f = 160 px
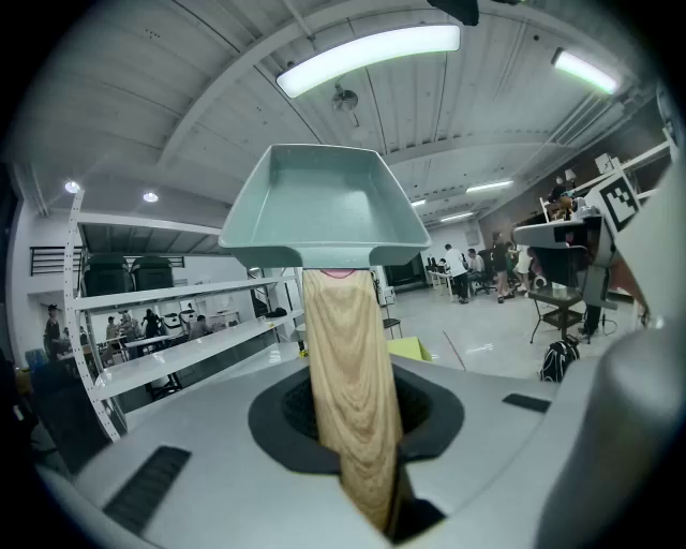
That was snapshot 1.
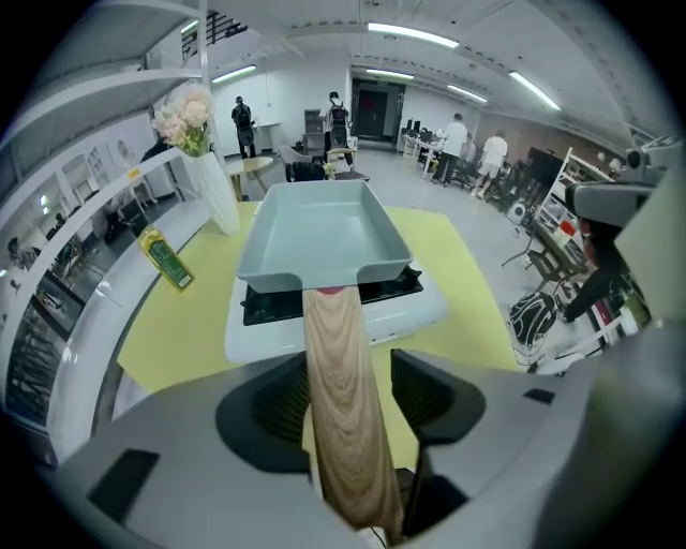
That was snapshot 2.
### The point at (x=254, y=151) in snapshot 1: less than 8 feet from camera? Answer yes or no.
Yes

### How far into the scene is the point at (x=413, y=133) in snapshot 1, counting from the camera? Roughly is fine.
I'd say 5 feet.

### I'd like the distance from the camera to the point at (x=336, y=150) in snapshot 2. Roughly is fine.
About 5 feet from the camera.

